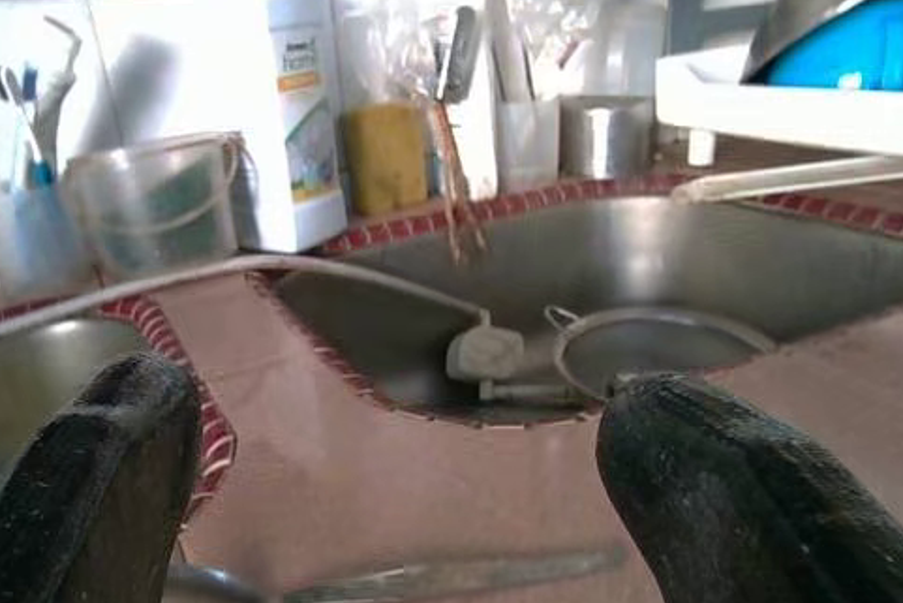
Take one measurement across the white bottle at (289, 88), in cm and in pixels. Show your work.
True size ~ 7.3 cm
Edges: (227, 94), (324, 86)
Size in pixels = sqrt((324 - 227)**2 + (94 - 86)**2) = 97 px
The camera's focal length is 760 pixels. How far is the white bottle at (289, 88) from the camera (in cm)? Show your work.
Distance = focal length * true size / size in pixels = 760 * 7.3 / 97 = 57.2 cm
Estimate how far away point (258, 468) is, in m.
0.314
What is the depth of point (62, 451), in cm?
7.2
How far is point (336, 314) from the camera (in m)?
0.609
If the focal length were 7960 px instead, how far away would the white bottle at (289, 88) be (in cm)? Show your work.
Distance = focal length * true size / size in pixels = 7960 * 7.3 / 97 = 599.1 cm
